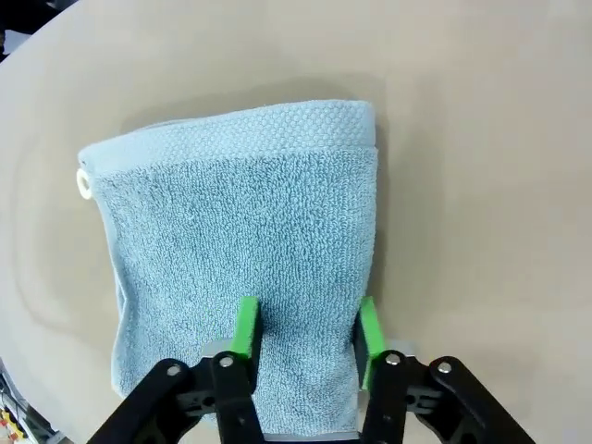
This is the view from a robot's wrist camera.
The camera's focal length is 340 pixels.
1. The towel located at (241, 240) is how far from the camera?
about 14.4 cm
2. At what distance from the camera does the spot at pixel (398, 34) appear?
about 12.7 cm
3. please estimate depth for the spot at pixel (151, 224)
about 15.6 cm
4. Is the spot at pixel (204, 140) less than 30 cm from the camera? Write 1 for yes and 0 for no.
1
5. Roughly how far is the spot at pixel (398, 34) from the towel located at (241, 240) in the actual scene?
about 11.6 cm
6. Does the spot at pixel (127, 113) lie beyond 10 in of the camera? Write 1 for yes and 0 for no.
0
